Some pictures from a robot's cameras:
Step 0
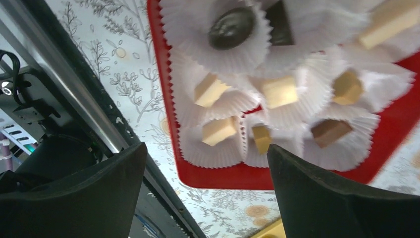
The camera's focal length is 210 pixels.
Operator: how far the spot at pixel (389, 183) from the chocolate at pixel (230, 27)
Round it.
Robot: about 31 centimeters
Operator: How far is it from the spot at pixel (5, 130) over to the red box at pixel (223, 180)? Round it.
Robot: about 27 centimeters
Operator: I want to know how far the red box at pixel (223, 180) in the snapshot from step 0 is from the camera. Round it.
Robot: about 22 centimeters
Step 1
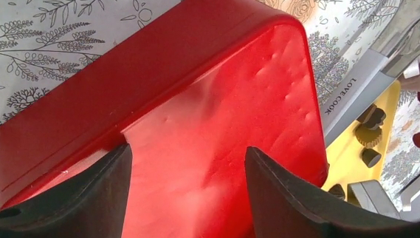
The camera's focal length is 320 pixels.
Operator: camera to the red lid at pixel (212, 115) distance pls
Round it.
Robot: about 16 centimeters
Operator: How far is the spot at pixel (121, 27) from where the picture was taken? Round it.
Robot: about 18 centimeters
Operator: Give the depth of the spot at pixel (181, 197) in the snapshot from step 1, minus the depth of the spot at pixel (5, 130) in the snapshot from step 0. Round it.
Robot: -8 centimeters
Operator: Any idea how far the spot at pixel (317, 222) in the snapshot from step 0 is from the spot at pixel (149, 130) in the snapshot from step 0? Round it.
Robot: about 20 centimeters
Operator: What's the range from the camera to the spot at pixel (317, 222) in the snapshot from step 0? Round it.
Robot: about 8 centimeters
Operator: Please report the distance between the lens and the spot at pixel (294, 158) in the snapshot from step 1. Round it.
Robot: about 22 centimeters
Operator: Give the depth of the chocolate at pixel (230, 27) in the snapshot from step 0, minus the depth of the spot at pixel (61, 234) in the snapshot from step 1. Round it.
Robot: 9 centimeters
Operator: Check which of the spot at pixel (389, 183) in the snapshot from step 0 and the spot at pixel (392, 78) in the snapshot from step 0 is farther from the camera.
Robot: the spot at pixel (389, 183) in the snapshot from step 0
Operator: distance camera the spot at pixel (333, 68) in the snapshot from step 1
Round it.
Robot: about 31 centimeters
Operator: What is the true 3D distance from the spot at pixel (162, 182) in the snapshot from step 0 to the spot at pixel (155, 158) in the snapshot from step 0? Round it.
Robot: about 6 centimeters
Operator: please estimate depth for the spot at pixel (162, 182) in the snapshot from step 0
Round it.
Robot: about 32 centimeters
